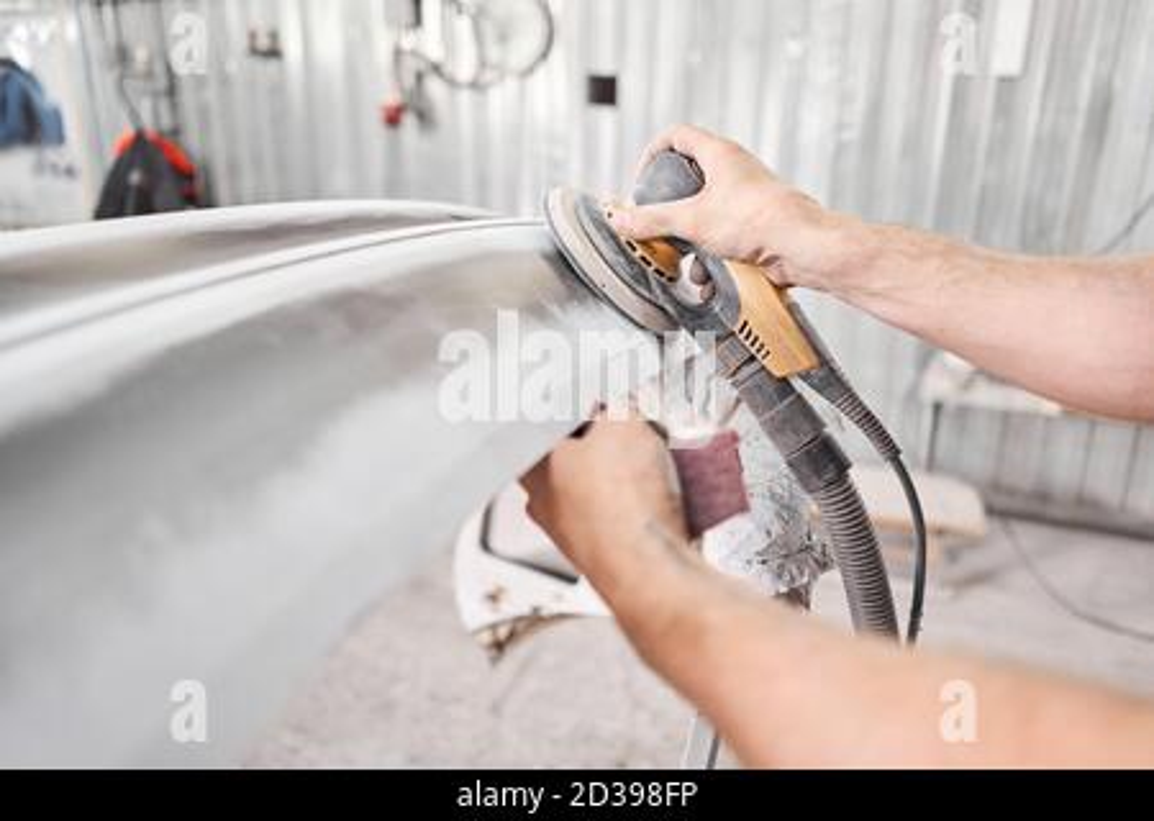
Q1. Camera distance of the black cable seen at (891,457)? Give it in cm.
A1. Around 105.2 centimetres.

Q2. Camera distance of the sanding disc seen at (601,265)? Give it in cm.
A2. Around 95.1 centimetres.

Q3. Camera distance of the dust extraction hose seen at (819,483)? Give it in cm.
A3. Around 96.4 centimetres.

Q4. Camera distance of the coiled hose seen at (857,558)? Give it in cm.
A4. Around 96.8 centimetres.

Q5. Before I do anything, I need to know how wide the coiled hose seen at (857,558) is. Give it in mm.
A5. Around 33 millimetres.

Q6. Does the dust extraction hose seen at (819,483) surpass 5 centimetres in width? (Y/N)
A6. N.

